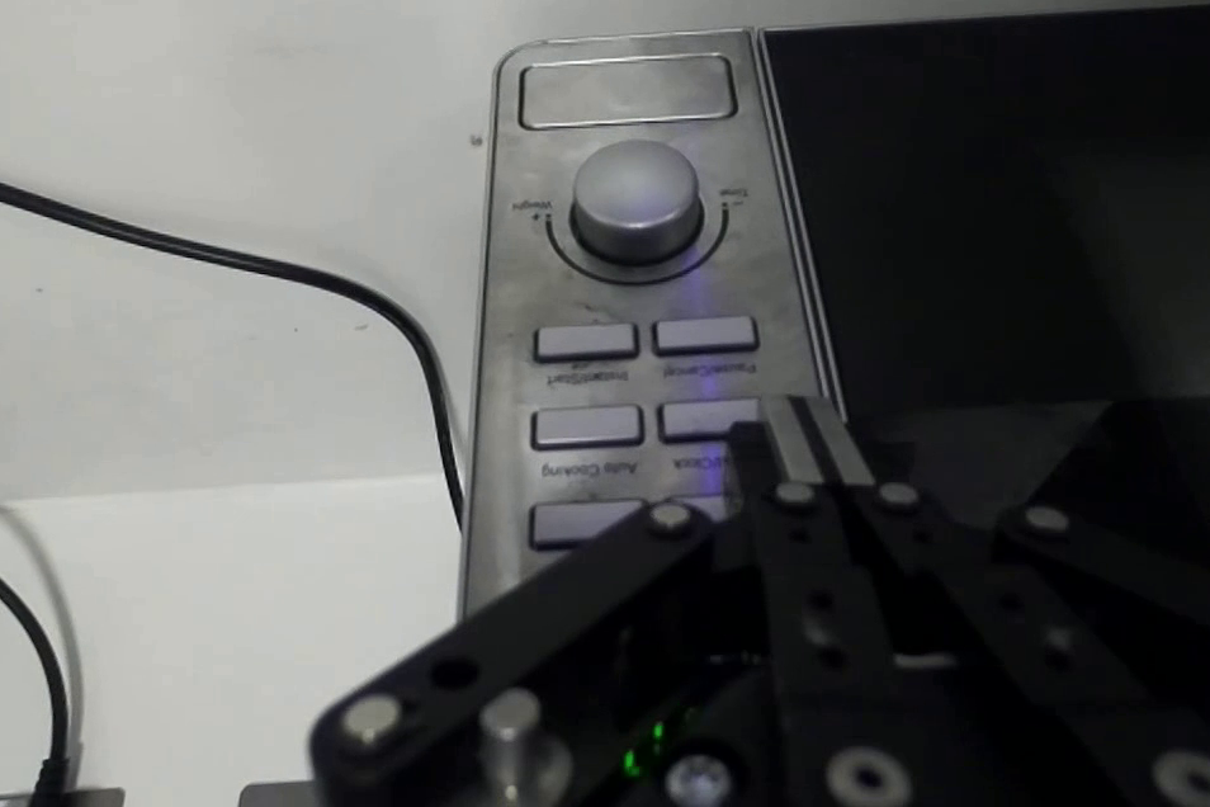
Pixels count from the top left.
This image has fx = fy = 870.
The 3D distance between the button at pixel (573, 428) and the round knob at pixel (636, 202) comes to 5.8cm.
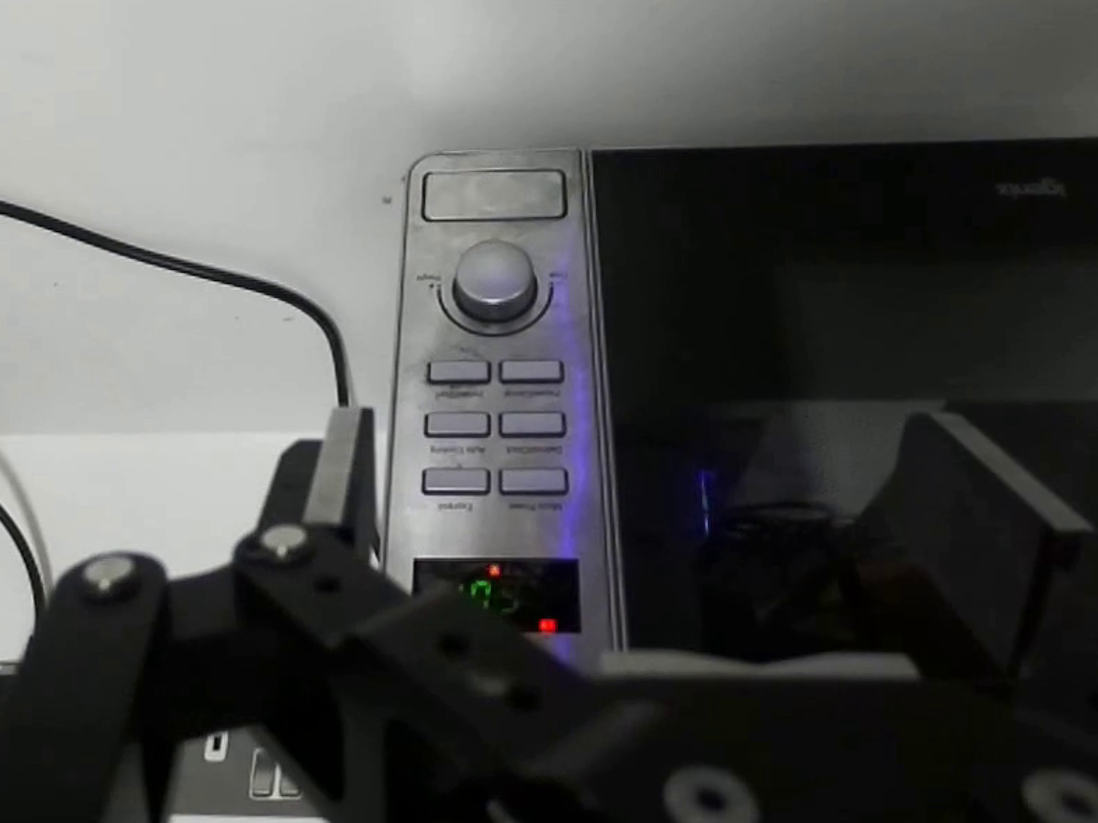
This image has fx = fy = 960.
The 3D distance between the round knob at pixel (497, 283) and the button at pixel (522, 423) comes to 5.6cm.
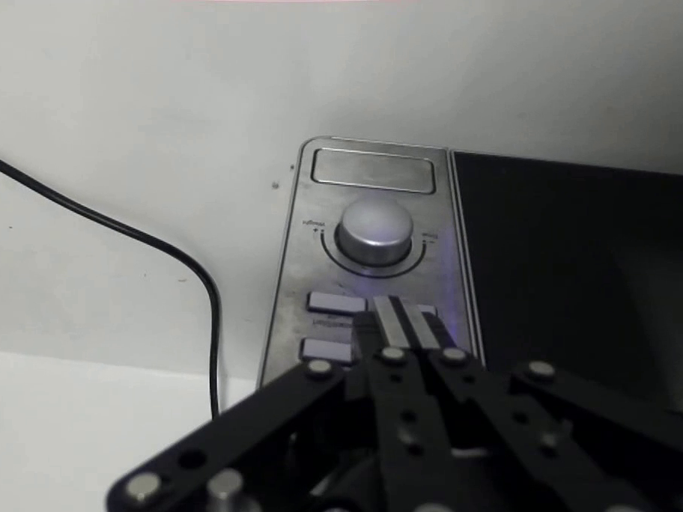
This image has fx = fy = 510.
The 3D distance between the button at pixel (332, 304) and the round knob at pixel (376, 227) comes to 4.0cm.
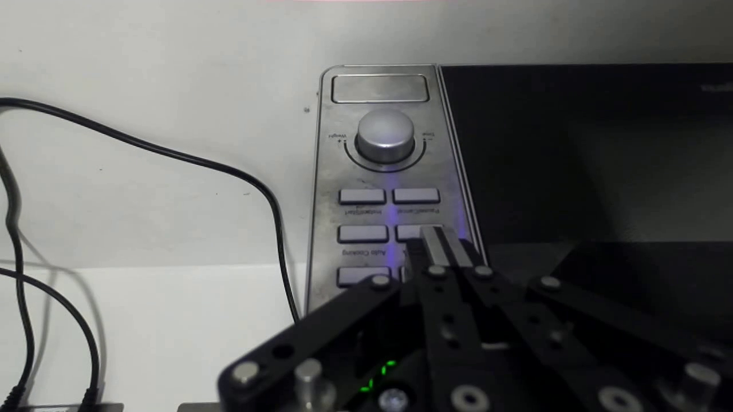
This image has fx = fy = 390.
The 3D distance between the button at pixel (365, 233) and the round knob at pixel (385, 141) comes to 5.3cm.
